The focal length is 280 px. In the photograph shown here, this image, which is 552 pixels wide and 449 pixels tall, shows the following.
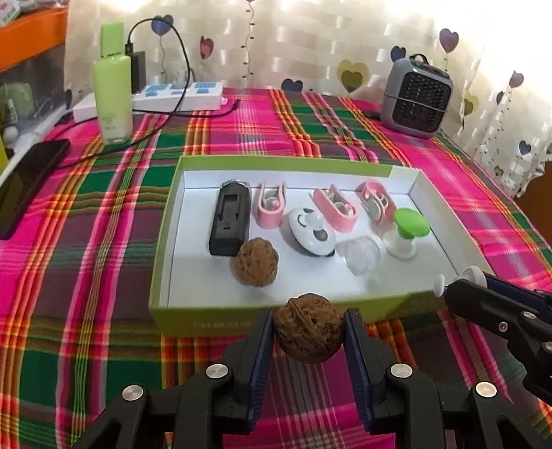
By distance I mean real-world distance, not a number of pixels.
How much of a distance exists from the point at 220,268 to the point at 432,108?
1.389ft

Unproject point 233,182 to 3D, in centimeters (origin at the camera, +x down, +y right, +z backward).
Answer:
(-3.5, -3.5, -23.1)

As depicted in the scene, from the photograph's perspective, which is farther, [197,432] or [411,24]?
[411,24]

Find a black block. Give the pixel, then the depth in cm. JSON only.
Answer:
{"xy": [230, 224], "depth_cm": 19.9}

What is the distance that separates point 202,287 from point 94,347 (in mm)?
85

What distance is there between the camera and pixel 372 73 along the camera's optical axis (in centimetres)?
52.3

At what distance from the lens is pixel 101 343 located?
14.3 cm

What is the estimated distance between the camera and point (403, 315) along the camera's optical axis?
17.6 cm

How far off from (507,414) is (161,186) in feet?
0.925

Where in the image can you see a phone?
(22,187)

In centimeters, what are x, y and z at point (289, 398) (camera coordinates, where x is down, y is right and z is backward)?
(9.6, 0.5, -13.6)

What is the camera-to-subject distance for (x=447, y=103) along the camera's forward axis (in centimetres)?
38.9

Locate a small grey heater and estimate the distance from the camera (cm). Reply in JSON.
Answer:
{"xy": [416, 99], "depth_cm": 39.2}

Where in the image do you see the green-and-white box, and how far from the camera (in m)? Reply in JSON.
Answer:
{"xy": [235, 321], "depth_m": 0.145}

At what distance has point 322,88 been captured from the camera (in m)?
0.553

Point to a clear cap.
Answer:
(361, 256)

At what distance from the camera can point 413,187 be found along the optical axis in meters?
0.281

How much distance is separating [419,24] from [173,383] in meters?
0.718

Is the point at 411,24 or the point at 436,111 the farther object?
the point at 411,24

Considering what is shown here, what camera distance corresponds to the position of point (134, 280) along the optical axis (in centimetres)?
17.9

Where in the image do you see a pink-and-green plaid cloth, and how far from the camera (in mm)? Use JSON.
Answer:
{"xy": [78, 300], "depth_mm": 161}

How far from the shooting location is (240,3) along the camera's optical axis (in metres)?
0.397

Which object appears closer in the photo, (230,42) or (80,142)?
(80,142)
